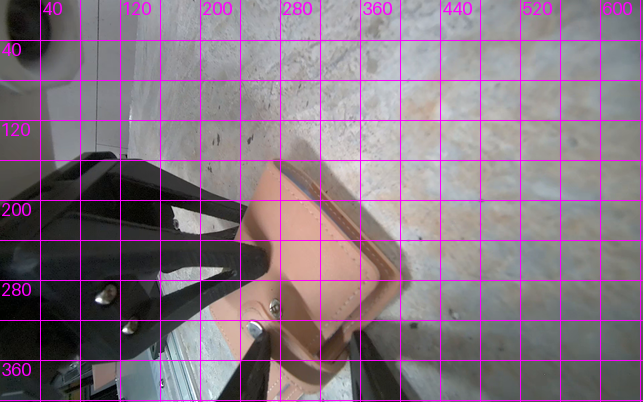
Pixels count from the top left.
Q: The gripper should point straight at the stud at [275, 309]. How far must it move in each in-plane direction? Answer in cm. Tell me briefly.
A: 1.5 cm to the left and 0.4 cm up.
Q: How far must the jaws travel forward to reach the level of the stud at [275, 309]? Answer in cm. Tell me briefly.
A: 1.4 cm from the fingertips.
